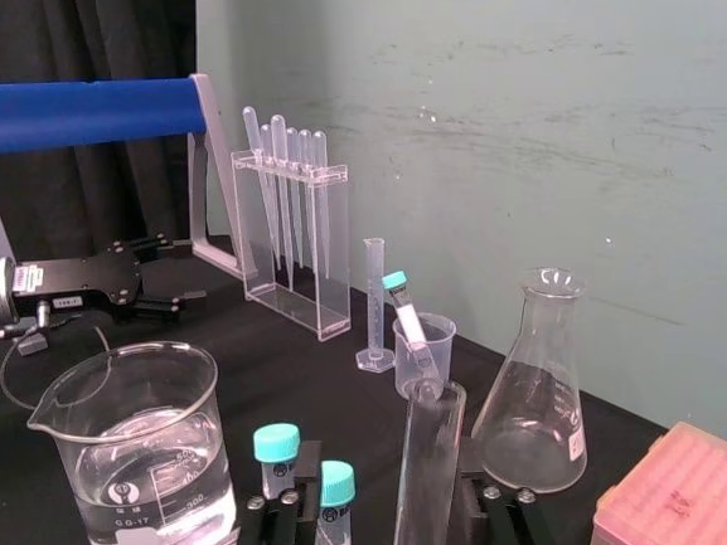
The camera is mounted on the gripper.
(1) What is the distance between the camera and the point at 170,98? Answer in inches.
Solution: 24.7
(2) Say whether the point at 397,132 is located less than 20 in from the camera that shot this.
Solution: no
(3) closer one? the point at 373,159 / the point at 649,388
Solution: point at 649,388
